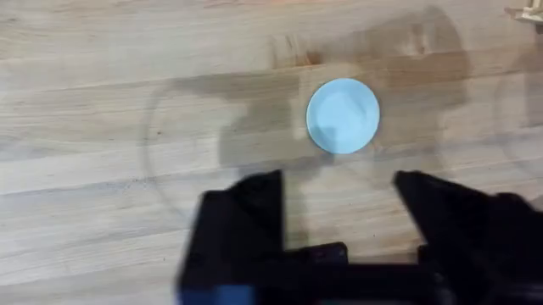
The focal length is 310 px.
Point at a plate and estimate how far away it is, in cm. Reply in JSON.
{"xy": [343, 116], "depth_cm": 47.5}
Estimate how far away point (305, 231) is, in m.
0.51
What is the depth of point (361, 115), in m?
0.48
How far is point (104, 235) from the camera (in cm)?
47.0
